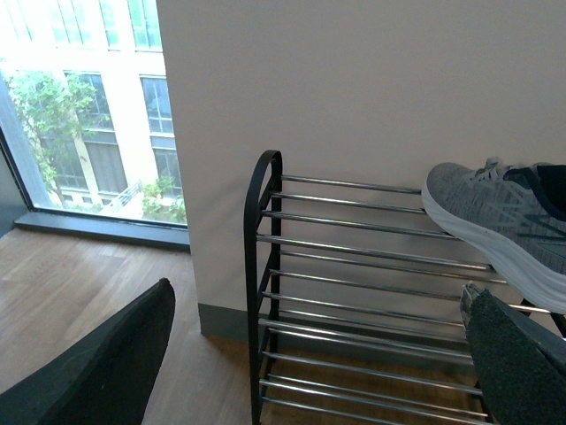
Someone who gets it wrong says the thick white sole at (539, 283) is on which side of the gripper in the camera view, left or right?
Answer: left
From the camera's view, which side of the grey knit shoe at (496, 207), left or right, is farther from the gripper?
Answer: right
